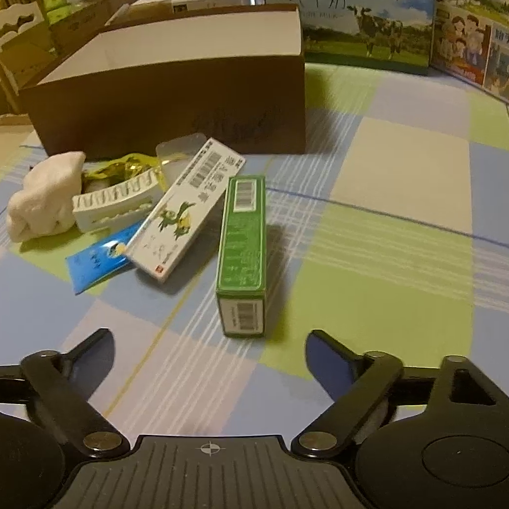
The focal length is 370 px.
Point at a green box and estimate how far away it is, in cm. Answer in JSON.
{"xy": [241, 247], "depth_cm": 23.9}
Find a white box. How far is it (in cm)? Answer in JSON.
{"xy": [162, 238], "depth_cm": 28.4}
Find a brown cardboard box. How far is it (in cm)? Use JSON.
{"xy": [223, 72], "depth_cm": 32.9}
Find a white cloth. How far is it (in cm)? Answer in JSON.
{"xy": [40, 210], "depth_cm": 32.3}
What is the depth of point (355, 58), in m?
0.514
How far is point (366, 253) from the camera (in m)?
0.288
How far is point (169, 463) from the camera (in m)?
0.053
